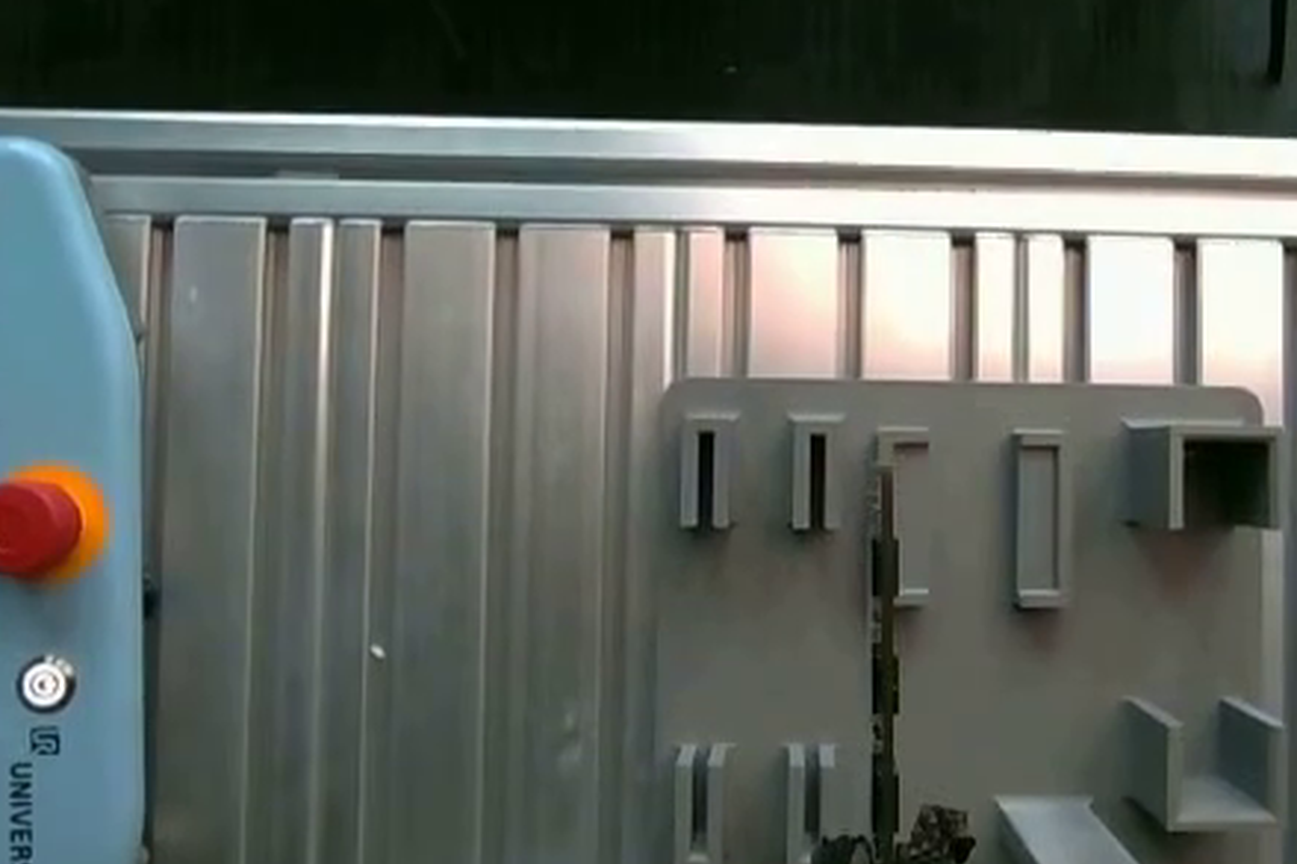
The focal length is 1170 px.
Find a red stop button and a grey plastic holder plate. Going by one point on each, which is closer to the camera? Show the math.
Red stop button: at (22, 529), depth ≈ 34.2 cm
Grey plastic holder plate: at (1056, 603), depth ≈ 38.8 cm
Comparison: 34.2 < 38.8
Closer to the camera: red stop button
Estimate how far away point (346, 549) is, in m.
0.398
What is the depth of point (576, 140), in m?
0.407
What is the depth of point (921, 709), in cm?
39.7
